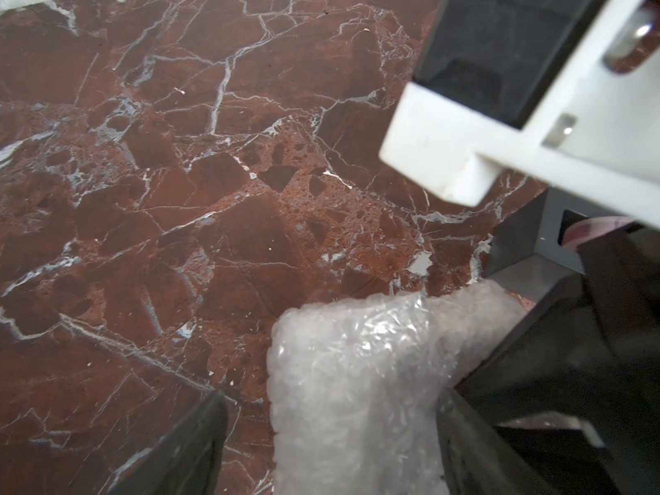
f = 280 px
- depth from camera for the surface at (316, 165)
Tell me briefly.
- The depth of the surface at (316, 165) is 23.1 cm.
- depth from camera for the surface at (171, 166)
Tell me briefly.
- The depth of the surface at (171, 166) is 23.1 cm.
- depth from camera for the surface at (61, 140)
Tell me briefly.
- The depth of the surface at (61, 140) is 23.9 cm.
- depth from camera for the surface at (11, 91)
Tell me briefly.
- The depth of the surface at (11, 91) is 25.5 cm.
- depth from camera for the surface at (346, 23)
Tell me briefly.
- The depth of the surface at (346, 23) is 27.9 cm.
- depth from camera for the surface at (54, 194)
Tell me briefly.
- The depth of the surface at (54, 194) is 22.4 cm.
